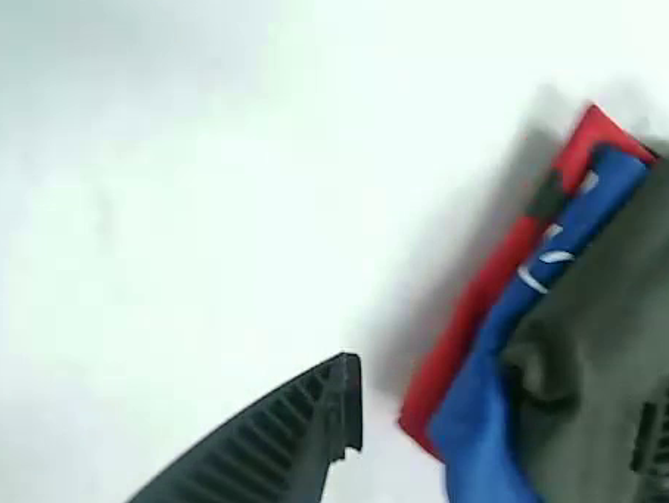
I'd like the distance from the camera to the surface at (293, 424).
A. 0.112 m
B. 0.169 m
A
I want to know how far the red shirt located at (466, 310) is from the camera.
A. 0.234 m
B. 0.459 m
A
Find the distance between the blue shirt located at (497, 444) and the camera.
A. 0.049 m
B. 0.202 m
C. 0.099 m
B
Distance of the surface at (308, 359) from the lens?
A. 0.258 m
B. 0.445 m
A
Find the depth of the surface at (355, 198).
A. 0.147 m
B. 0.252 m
B
